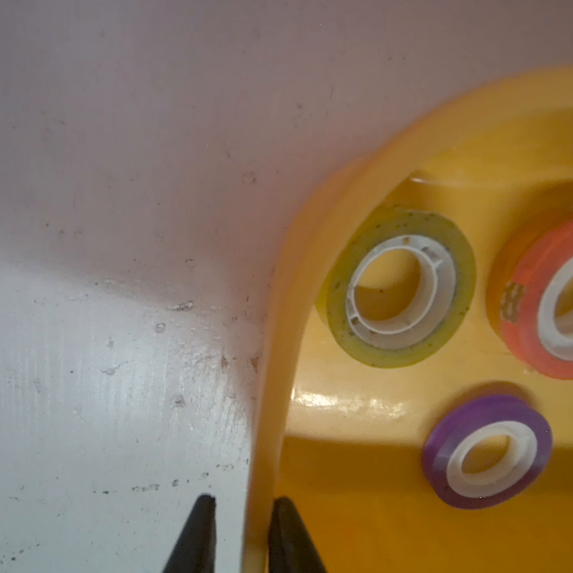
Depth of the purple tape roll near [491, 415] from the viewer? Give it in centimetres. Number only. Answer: 15.2
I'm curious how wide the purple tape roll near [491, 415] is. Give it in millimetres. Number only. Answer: 54
